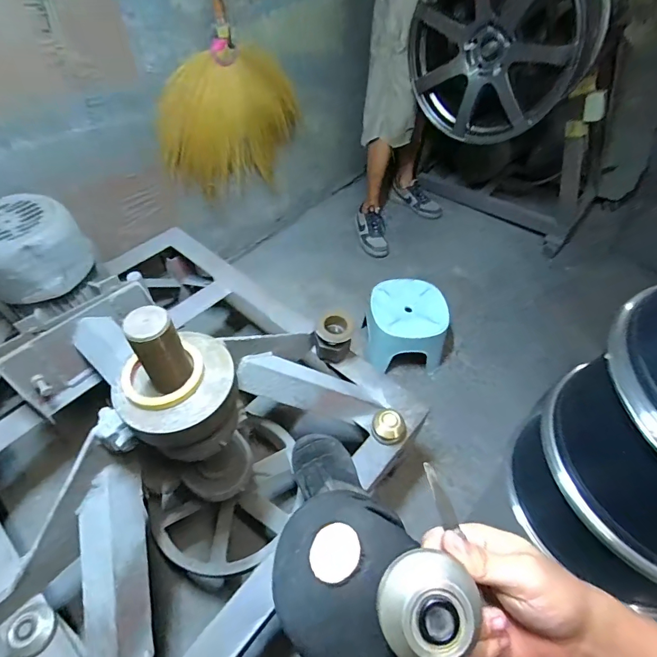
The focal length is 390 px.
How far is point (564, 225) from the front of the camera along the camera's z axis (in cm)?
142.4

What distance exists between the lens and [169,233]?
112.3 cm

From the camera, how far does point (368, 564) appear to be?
289mm

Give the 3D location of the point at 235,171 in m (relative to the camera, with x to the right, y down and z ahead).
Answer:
(-0.283, -0.476, 1.194)

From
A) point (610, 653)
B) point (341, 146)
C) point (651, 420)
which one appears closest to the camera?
point (610, 653)

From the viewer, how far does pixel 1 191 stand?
821mm

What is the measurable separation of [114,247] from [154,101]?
0.371 meters

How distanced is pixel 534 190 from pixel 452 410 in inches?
39.51

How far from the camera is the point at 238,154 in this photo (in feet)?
3.832

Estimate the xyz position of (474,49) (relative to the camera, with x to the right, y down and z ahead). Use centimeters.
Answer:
(39.0, -74.6, 105.5)

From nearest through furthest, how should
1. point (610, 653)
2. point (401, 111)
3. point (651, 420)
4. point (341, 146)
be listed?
point (610, 653)
point (651, 420)
point (401, 111)
point (341, 146)

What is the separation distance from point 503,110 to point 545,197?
0.589 metres

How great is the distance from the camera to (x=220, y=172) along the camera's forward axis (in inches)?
45.70

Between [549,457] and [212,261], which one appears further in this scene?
[212,261]

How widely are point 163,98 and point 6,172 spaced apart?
380mm

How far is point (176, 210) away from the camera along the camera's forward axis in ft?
3.698

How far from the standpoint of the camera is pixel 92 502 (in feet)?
1.879

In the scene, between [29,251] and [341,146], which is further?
[341,146]

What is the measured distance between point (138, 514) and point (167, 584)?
13.81 inches

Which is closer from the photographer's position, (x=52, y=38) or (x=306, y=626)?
(x=306, y=626)

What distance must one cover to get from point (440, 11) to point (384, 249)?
27.24 inches

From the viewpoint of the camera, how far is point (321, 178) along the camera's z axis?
5.279 ft

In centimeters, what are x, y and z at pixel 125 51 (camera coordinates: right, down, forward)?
(-43.5, -59.2, 84.3)
